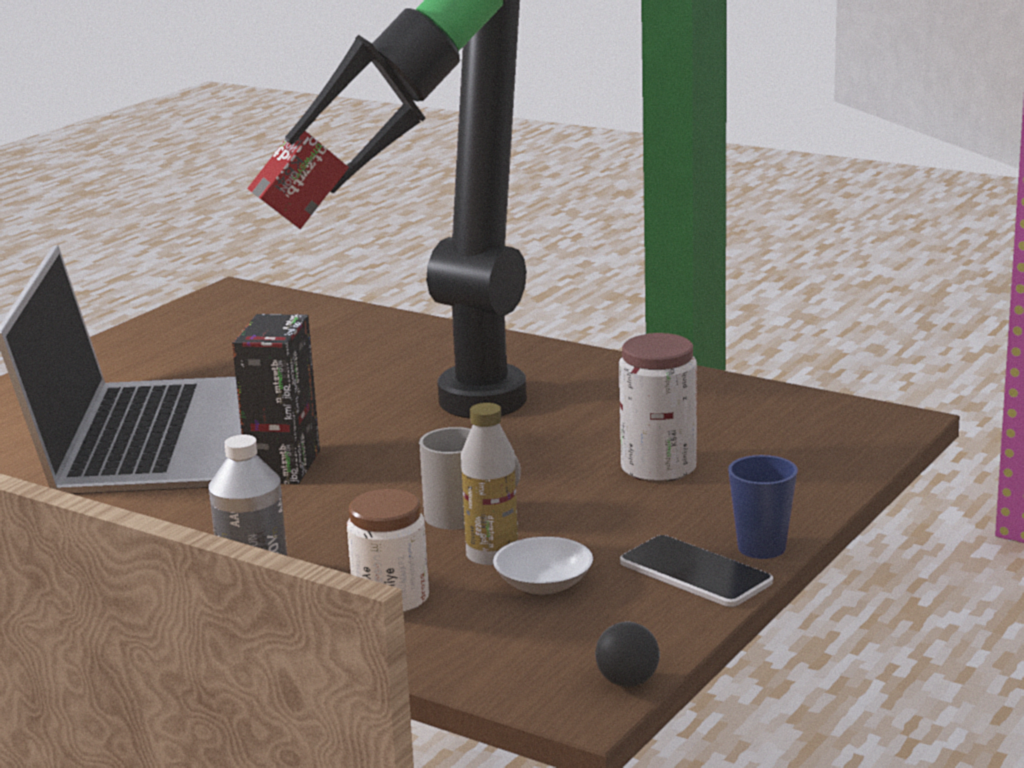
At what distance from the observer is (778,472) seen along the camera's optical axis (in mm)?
1859

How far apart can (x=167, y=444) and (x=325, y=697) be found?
926mm

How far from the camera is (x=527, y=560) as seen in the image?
1.839 meters

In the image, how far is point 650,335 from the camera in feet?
6.638

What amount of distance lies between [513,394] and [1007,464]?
1779 millimetres

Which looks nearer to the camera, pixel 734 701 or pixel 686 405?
pixel 686 405

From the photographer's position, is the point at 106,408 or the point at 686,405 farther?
the point at 106,408

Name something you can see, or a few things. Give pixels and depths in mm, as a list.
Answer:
- cup (762, 503): 1812 mm
- jar (658, 407): 1978 mm

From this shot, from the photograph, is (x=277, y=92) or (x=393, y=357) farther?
(x=277, y=92)

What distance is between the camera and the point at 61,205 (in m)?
6.279

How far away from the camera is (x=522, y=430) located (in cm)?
216.5

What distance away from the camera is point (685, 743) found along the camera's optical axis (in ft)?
10.178

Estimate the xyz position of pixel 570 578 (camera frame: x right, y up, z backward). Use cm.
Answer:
(5.6, -18.5, -176.7)

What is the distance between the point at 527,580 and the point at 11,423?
0.772 m

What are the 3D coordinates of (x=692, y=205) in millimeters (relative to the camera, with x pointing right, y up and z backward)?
(362, 358, -3717)

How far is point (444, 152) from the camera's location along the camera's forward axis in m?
6.726

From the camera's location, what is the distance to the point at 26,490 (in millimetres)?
1381

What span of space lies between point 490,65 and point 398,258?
11.512 ft
